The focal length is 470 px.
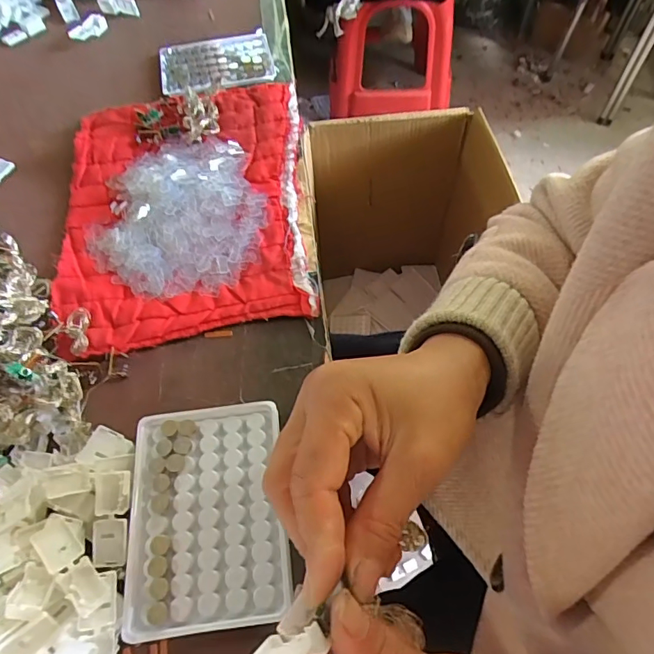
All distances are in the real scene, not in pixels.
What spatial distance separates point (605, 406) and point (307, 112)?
168.0 centimetres

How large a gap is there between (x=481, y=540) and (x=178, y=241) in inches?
13.58

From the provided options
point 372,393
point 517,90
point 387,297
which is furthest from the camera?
point 517,90

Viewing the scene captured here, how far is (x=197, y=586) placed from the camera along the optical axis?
0.897 ft

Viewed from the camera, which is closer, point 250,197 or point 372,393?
point 372,393

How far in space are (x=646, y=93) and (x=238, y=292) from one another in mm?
1889

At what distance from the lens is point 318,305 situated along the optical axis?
38.6 centimetres

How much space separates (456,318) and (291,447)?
11.3cm

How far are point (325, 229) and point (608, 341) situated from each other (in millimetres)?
897

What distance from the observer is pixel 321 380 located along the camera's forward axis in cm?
20.2

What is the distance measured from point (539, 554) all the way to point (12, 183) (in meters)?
0.556

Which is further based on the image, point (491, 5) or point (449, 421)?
point (491, 5)

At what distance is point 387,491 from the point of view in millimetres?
195

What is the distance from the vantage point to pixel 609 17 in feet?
5.303

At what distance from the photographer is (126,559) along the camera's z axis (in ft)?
0.926

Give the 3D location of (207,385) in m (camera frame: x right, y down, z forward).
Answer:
(-0.091, 0.044, 0.357)

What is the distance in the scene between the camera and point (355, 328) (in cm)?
109.3

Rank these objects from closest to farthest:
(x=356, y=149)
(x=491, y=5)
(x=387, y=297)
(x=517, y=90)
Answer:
(x=356, y=149), (x=387, y=297), (x=517, y=90), (x=491, y=5)

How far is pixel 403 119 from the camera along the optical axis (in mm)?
845

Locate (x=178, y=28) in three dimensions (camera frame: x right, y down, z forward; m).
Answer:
(-0.207, -0.416, 0.655)

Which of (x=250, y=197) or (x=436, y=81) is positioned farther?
(x=436, y=81)

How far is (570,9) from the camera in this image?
1729 millimetres

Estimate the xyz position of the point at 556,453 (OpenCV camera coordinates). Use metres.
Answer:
(0.102, 0.056, 0.208)
